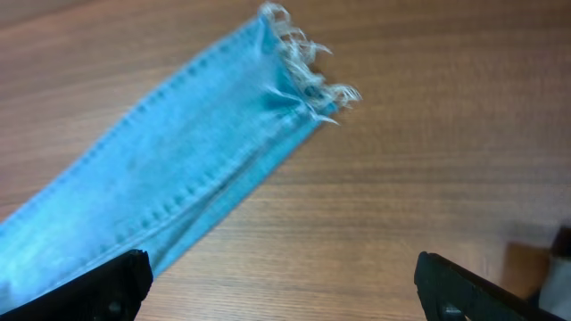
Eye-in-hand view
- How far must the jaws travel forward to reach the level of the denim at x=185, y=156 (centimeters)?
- About 20.3 centimeters.
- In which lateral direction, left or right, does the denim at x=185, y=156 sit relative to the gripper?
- Left.
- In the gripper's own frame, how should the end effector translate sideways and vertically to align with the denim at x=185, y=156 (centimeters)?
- Left by 10.3 centimeters; down by 5.1 centimeters.
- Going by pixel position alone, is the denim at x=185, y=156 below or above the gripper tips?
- Above.
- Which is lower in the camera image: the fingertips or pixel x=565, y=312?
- Pixel x=565, y=312.
